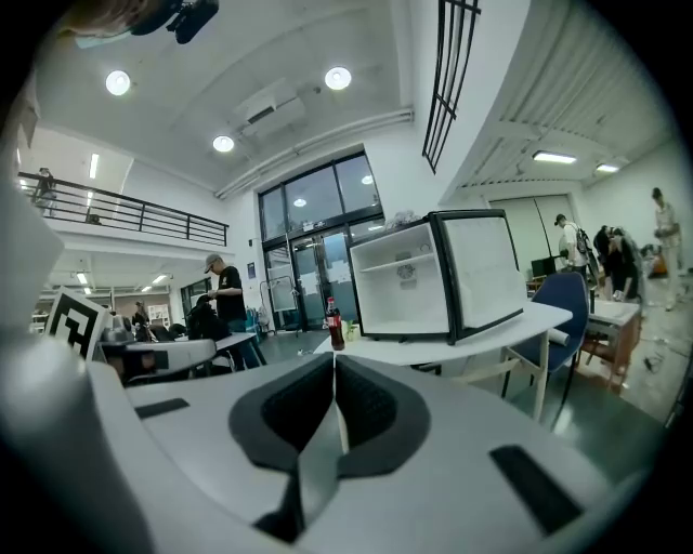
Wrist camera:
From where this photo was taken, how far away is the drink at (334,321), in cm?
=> 71
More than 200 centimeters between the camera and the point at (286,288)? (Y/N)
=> Y
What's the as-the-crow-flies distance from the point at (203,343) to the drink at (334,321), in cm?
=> 59
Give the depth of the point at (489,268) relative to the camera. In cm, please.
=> 49
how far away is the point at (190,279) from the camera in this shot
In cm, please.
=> 363
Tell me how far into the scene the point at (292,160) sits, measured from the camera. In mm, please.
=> 3926
